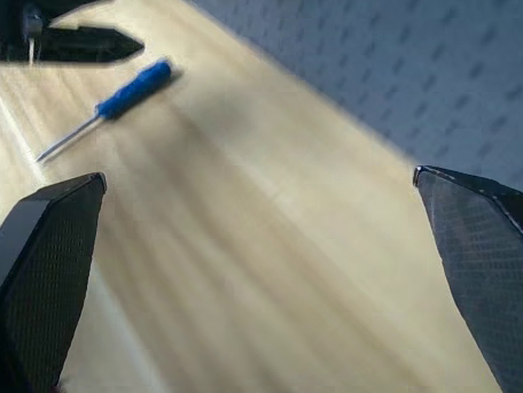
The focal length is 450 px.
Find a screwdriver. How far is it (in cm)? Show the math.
Position in the image: (151, 78)
Edges: (37, 157), (170, 66)
Size in the image = √((170 − 37)² + (157 − 66)²) = 161 px
Real size ≈ 14.9 cm
Depth = focal length × real size ÷ size in the image = 450 × 14.9 ÷ 161 = 41.6 cm
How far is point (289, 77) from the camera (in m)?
0.421
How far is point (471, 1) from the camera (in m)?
0.227
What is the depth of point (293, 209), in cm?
33.4
